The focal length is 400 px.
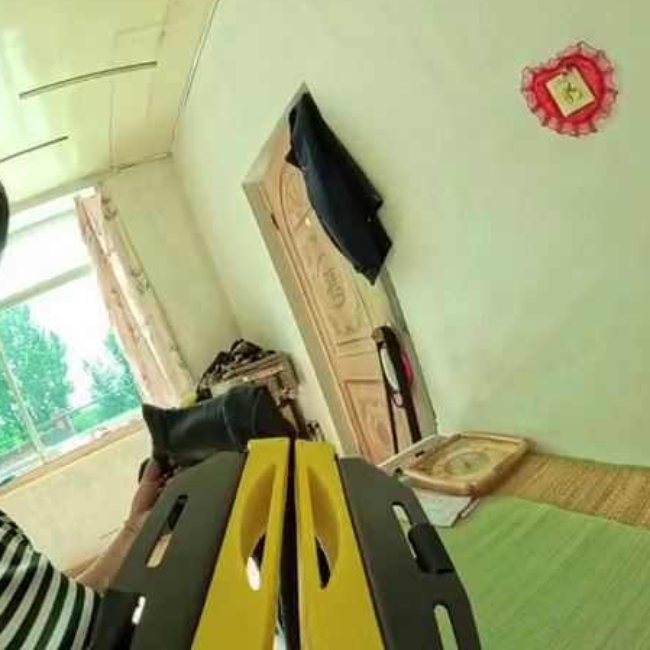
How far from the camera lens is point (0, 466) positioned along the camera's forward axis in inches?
128.30

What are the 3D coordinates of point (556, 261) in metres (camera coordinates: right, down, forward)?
(0.764, -0.252, 1.275)

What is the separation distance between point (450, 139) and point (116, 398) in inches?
147.24

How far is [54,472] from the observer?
340.0 centimetres

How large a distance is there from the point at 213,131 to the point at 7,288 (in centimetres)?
262.7

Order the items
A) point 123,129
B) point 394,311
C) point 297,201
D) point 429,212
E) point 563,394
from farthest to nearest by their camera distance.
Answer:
point 123,129
point 297,201
point 394,311
point 429,212
point 563,394

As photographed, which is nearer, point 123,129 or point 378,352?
point 378,352

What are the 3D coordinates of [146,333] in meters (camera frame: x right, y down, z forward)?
(-1.701, 0.018, 3.739)

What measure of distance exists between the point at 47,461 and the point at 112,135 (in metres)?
3.260

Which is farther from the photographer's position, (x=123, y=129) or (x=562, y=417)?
(x=123, y=129)

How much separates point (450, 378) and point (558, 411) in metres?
0.577

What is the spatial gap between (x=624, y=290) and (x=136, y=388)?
13.115 ft

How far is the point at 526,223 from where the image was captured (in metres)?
1.329

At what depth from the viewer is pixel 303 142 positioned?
1959 millimetres

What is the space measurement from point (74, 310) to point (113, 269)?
60.2 centimetres

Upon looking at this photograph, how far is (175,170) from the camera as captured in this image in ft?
13.177

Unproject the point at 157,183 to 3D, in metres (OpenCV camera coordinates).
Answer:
(-1.638, -1.523, 3.938)

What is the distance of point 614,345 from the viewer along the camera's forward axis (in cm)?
116.4

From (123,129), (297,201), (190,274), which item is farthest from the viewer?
(190,274)

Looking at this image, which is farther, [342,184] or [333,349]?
[333,349]

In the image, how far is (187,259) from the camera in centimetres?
397.9

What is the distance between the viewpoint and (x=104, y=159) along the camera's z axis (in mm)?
3615

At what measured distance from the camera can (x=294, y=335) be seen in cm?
323.4
